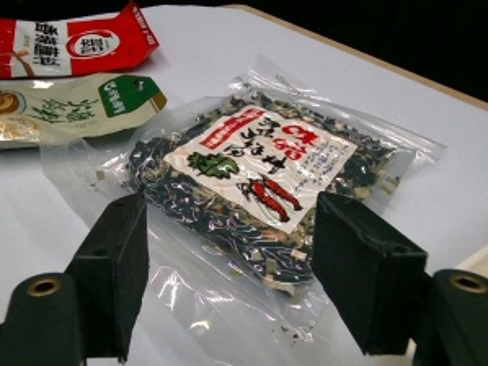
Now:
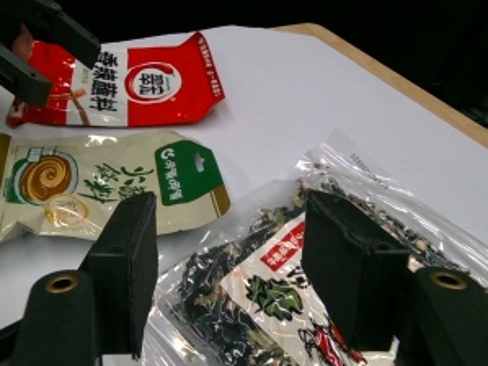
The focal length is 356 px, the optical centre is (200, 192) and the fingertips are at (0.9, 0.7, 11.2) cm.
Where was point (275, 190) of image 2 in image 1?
[208, 102]
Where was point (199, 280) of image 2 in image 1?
[145, 159]
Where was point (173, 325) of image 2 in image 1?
[124, 194]
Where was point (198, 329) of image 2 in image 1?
[147, 195]
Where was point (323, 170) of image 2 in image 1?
[252, 87]
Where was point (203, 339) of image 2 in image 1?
[153, 201]
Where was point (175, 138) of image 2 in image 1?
[116, 75]
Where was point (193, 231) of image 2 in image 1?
[135, 128]
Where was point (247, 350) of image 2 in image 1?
[192, 201]
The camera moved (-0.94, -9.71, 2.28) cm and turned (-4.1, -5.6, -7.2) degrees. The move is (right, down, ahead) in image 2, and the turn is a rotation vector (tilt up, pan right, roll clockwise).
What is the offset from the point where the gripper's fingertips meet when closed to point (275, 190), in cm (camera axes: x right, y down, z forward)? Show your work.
Same point in image 1: (208, 102)
Lens distortion: small
With the camera's turn undone = (208, 102) rotated by (4.1, 5.6, 7.2) degrees = (257, 77)
Shift in y = 77 - 190 = -113 px
Pixels from centre = 77 - 192 = -115 px
Depth = (focal length * move down - pixels from centre * move ahead) / shift = (356 * (-9.71) - (-115) * 2.28) / (-113) = (-3456.76 - (-262.2)) / (-113) = -3194.56 / (-113) = 28.3 cm
Right of the camera = (x - centre x) * depth / focal length = (275 - 200) * 28.3 / 356 = 6.0 cm
Down from the camera = (y - centre y) * depth / focal length = (190 - 192) * 28.3 / 356 = -0.2 cm
Offset = (right, down, depth) - fingertips = (6.0, -0.2, 28.3) - (0.9, 0.7, 11.2) = (5.1, -0.9, 17.1) cm
Between the fingers? no
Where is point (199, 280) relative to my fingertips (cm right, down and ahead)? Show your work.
Same point in image 1: (145, 159)
Lens distortion: small
With the camera's turn undone = (145, 159) rotated by (4.1, 5.6, 7.2) degrees = (186, 129)
Shift in y = 129 - 280 = -151 px
Pixels from centre = 129 - 192 = -63 px
Depth = (focal length * move down - pixels from centre * move ahead) / shift = (356 * (-9.71) - (-63) * 2.28) / (-151) = (-3456.76 - (-143.64)) / (-151) = -3313.12 / (-151) = 21.9 cm
Right of the camera = (x - centre x) * depth / focal length = (199 - 200) * 21.9 / 356 = -0.1 cm
Down from the camera = (y - centre y) * depth / focal length = (280 - 192) * 21.9 / 356 = 5.4 cm
Offset = (right, down, depth) - fingertips = (-0.1, 5.4, 21.9) - (0.9, 0.7, 11.2) = (-1.0, 4.7, 10.7) cm
Between the fingers? no
